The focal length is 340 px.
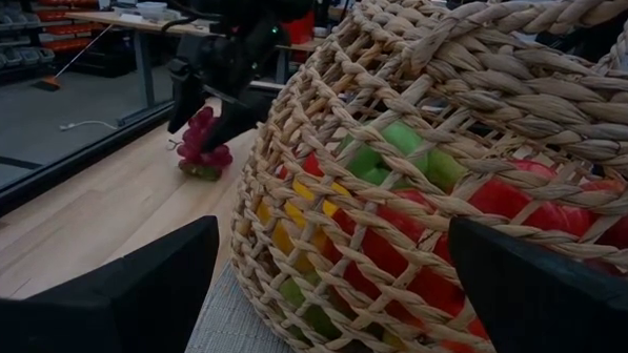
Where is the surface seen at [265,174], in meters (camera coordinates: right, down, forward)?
(-0.028, -0.001, 0.196)

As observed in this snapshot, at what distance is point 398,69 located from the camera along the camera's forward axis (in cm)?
14.4

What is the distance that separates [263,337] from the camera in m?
0.242

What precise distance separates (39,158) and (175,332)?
8.544ft

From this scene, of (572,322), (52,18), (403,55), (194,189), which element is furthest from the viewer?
(52,18)

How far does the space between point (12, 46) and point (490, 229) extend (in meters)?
4.491

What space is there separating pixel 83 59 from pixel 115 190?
13.773ft

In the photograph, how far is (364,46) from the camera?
17.0 centimetres

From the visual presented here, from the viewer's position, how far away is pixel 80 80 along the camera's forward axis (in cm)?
353.3

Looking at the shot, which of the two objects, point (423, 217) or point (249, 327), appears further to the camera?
point (249, 327)

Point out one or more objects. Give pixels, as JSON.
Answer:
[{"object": "tan wicker basket", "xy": [444, 120]}]

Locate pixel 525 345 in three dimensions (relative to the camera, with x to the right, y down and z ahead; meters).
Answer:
(0.047, 0.038, 0.076)

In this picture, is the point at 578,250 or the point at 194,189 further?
the point at 194,189

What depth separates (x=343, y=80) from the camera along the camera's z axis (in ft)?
0.541

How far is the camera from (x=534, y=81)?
4.80 inches

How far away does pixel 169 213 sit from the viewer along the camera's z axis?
362 millimetres

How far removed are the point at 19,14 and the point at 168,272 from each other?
4.496m

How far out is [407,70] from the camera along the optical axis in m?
0.142
